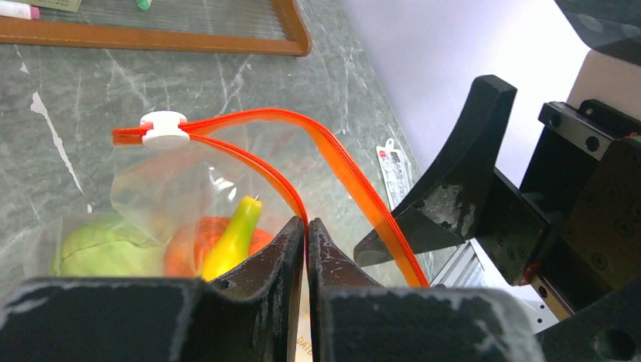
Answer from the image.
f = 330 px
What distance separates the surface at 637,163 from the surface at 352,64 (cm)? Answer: Straight line: 62.0 cm.
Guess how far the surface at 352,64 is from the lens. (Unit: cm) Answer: About 68.2 cm from the camera.
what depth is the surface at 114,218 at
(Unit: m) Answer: Close to 0.305 m.
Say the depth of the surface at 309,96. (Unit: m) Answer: About 0.555 m.
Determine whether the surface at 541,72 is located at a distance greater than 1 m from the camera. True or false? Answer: False.
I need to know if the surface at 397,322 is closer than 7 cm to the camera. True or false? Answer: True.
